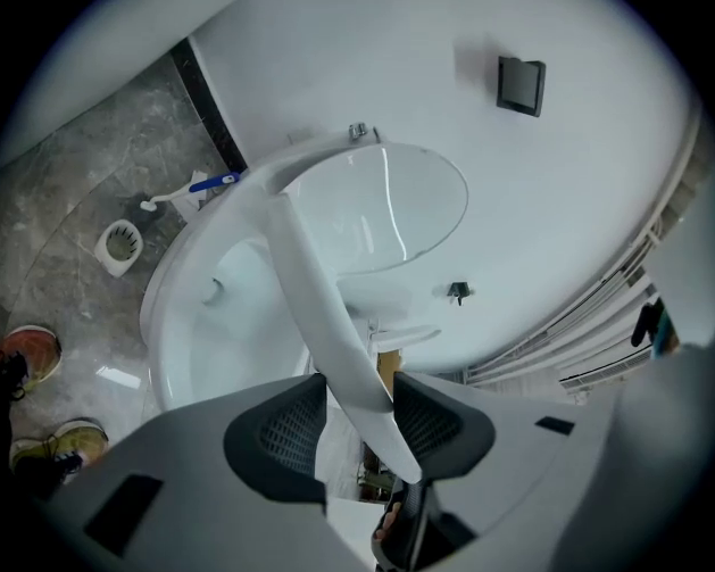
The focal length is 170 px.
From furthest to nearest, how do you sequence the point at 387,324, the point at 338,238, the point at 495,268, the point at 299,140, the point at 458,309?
the point at 387,324, the point at 458,309, the point at 495,268, the point at 299,140, the point at 338,238

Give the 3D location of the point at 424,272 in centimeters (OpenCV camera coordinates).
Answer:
(40.6, -8.3, 99.6)

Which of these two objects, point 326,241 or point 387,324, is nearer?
point 326,241

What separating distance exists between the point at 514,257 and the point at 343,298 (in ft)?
3.892

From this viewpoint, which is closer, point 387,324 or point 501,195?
point 501,195

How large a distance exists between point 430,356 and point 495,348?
1016mm

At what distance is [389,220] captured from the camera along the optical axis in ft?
1.336

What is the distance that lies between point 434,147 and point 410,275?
0.707m

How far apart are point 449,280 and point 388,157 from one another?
0.931m

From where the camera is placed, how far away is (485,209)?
614mm

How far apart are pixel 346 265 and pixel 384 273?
0.575m

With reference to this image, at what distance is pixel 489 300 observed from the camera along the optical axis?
3.761 ft

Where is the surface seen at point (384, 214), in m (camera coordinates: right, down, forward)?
(0.065, -0.173, 0.393)

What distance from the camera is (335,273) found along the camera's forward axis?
525 millimetres

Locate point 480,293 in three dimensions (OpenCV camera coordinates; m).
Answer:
(0.896, 0.056, 1.095)

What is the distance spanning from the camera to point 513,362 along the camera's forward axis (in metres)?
2.057

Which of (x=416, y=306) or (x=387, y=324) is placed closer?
(x=416, y=306)

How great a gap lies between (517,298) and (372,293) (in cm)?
118.3

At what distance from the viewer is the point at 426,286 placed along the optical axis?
1101mm

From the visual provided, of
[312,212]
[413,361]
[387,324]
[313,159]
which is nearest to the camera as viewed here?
[313,159]

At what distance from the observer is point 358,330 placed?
47.98 inches

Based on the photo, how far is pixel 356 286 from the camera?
1.185 m

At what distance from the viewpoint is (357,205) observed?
367mm
